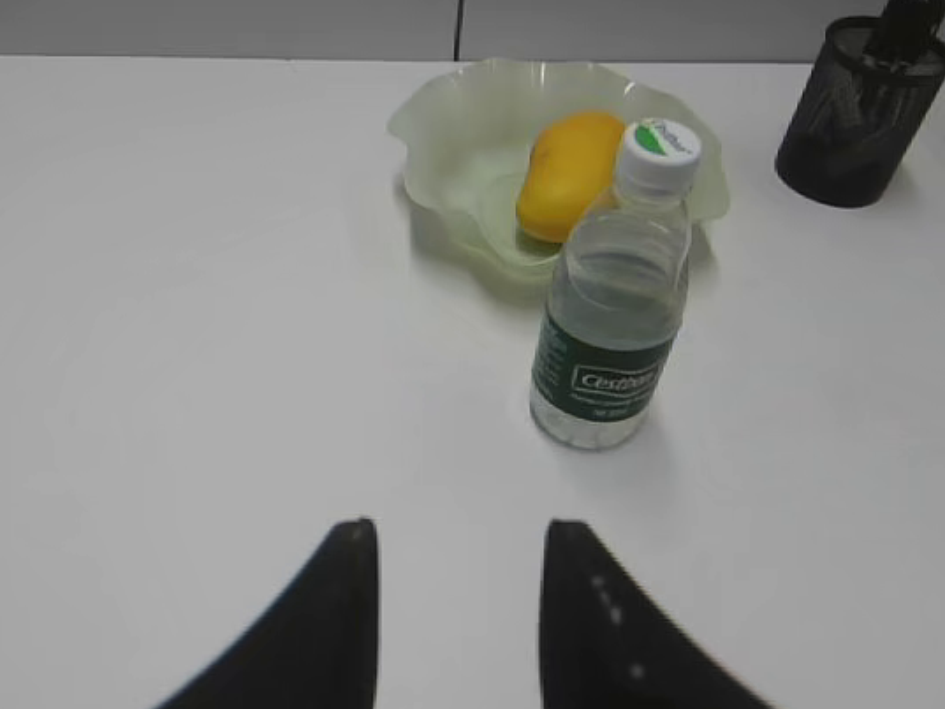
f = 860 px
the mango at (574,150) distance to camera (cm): 54
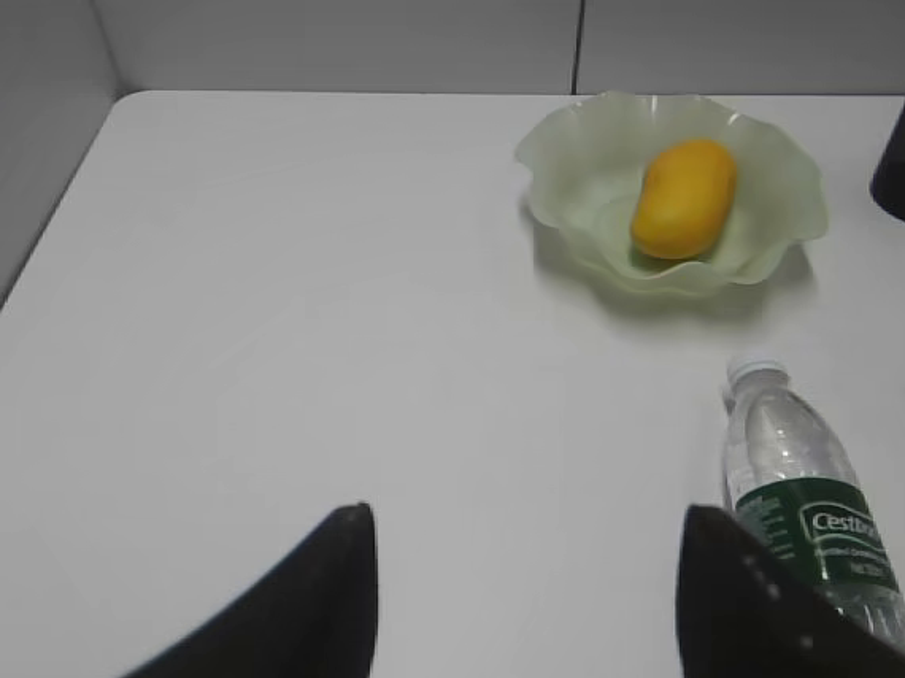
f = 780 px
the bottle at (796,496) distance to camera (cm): 36
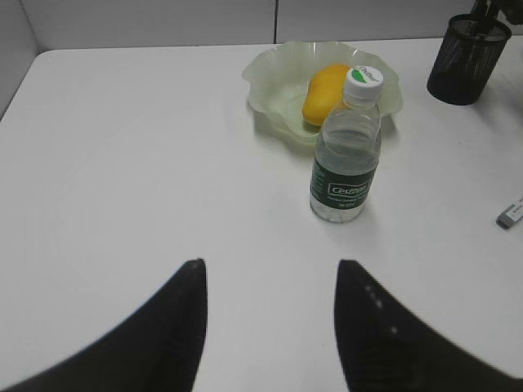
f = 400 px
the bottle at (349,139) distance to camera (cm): 36
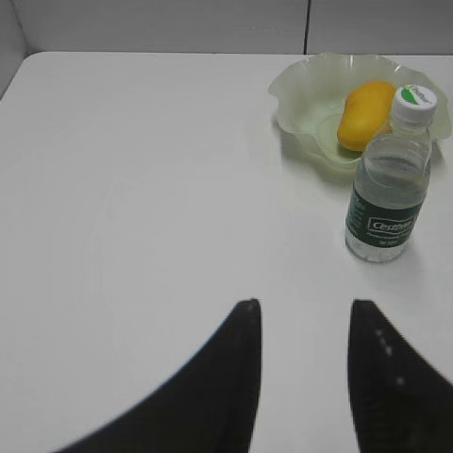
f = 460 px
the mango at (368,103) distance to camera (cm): 54
